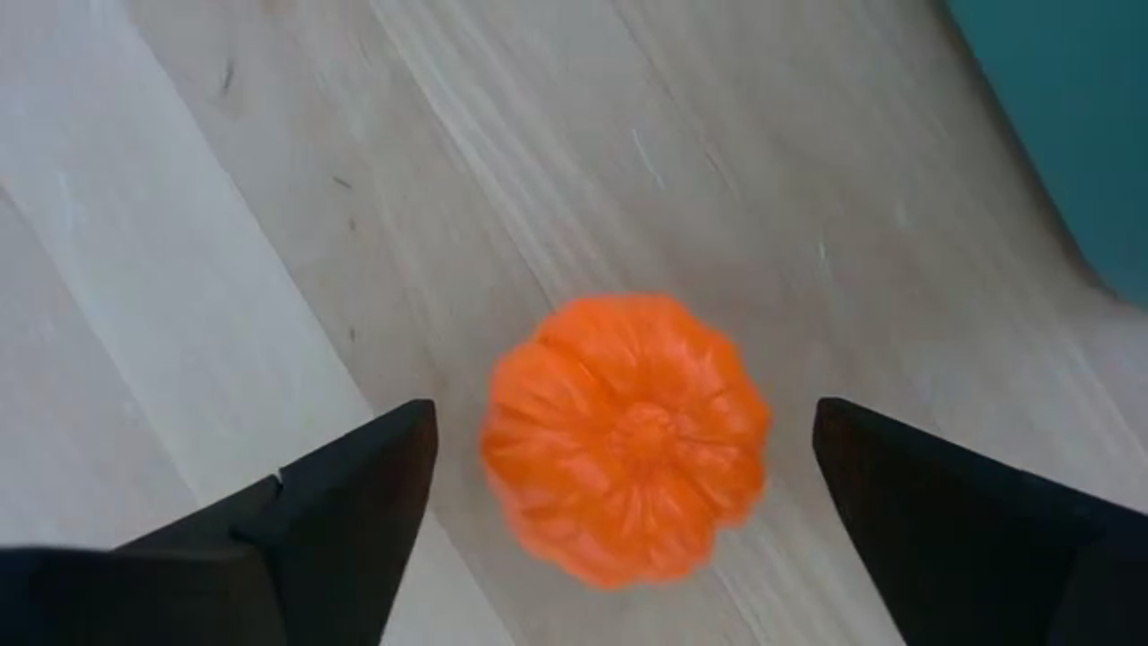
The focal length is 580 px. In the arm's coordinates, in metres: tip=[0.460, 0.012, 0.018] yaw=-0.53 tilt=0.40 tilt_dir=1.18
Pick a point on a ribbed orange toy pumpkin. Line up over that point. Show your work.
Ribbed orange toy pumpkin: pixel (623, 436)
Going straight down, the gripper lands at: (632, 429)
Gap right in the picture: about -0.002 m
Gap up in the picture: about 0.002 m
Picture right, in the arm's axes = (cos(yaw), sin(yaw)) = (cos(-0.53), sin(-0.53)) = (0.863, -0.506)
Picture up, in the arm's axes = (-sin(yaw), cos(yaw)) = (0.506, 0.863)
Move = gap right * picture right + gap up * picture up = -0.002 * (0.863, -0.506) + 0.002 * (0.506, 0.863) = (-0.001, 0.003) m
New position = tip + move = (0.460, 0.012) + (-0.001, 0.003) = (0.459, 0.015) m
Distance to move = sqrt((-0.001)^2 + 0.003^2) = 0.003 m
Lined up before moving (within 0.02 m)? 0.003 < 0.02, so yes
